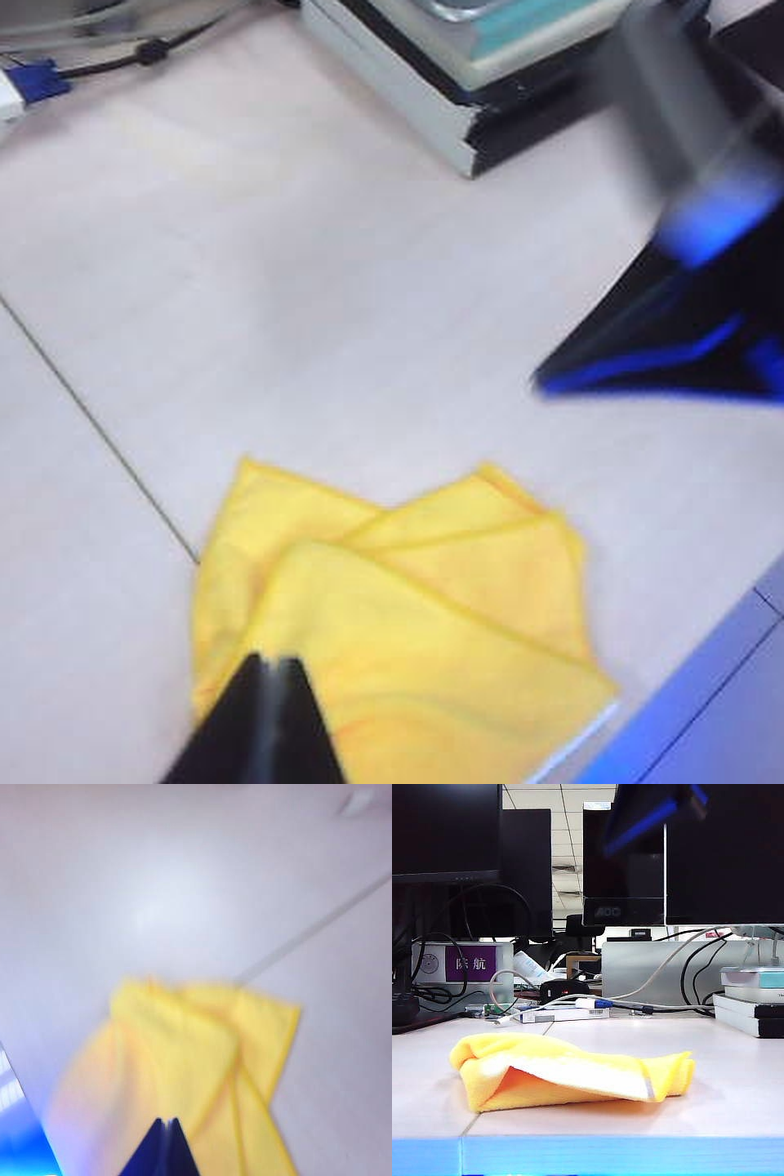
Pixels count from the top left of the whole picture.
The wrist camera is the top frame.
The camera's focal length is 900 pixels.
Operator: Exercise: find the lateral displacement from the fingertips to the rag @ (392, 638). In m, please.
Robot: right: 0.023
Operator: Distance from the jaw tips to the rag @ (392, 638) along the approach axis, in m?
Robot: 0.259
